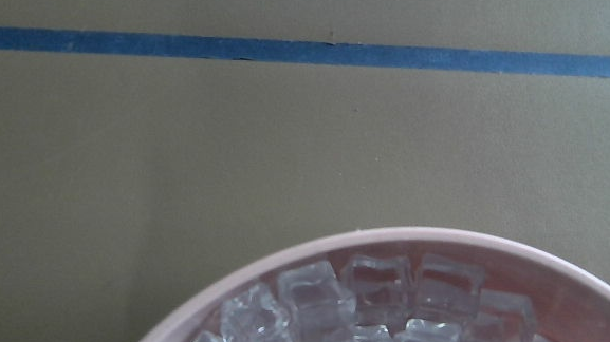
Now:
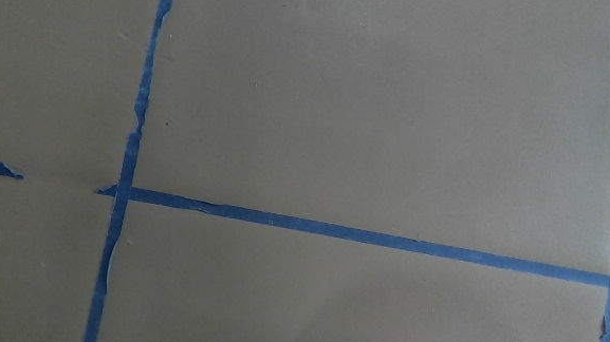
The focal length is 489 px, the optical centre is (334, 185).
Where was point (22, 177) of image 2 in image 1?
out of view
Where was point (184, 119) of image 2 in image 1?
out of view
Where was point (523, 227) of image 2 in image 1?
out of view
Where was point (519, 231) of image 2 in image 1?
[507, 3]
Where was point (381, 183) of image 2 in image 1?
out of view
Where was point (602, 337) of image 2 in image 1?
out of view
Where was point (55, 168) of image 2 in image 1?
out of view
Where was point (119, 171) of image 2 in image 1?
out of view
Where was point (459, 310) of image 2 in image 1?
[420, 152]
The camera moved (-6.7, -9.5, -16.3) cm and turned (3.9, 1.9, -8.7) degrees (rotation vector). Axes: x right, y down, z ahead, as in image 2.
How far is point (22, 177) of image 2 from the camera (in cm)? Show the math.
Match in image 1: out of view, so can't triangulate
Depth by eye ≈ 36.8 cm
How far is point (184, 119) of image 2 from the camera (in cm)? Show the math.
Match in image 1: out of view, so can't triangulate
Depth by eye ≈ 38.0 cm
